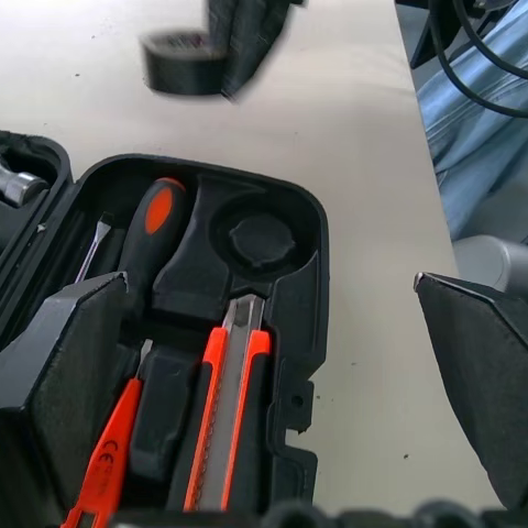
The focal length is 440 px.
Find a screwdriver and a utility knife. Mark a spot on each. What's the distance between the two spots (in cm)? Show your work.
Screwdriver: at (152, 238), depth ≈ 21.7 cm
Utility knife: at (228, 414), depth ≈ 17.4 cm
Difference in the image plane ≈ 8.3 cm
Depth difference = 21.7 - 17.4 = 4.3 cm
Total distance = √(difference in the image plane² + depth difference²) = √(8.3² + 4.3²) = 9.3 cm
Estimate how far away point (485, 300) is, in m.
0.08
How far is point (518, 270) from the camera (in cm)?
36.4
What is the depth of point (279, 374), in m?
0.18
